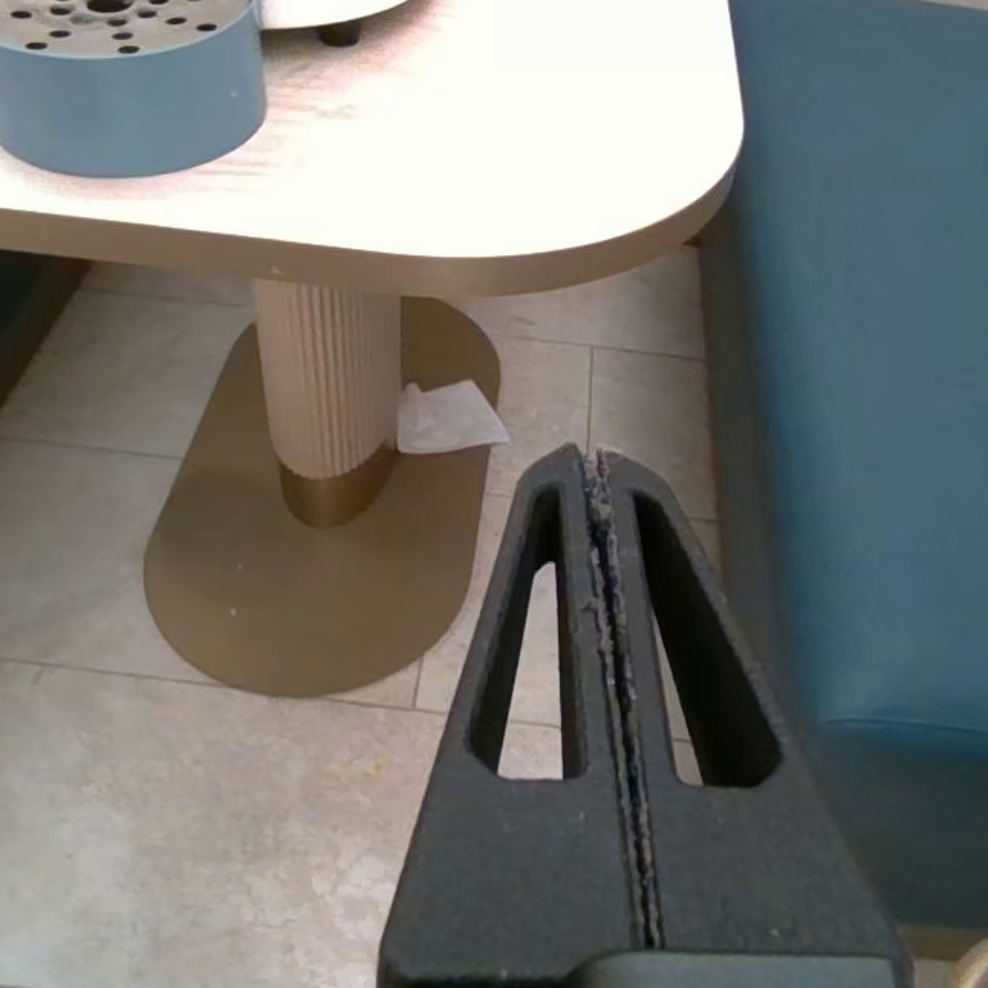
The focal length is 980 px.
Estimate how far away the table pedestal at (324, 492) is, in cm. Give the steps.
Physical size: about 38.1 cm
Opposite edges: (181, 470), (480, 517)
Size in the image = sqrt((480 - 181)^2 + (517 - 470)^2) = 303 px
Distance from the camera = focal length * physical size / size in the image = 980 * 38.1 / 303 = 123.2 cm
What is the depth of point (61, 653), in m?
1.053
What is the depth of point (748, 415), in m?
0.890
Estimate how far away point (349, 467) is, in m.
1.124
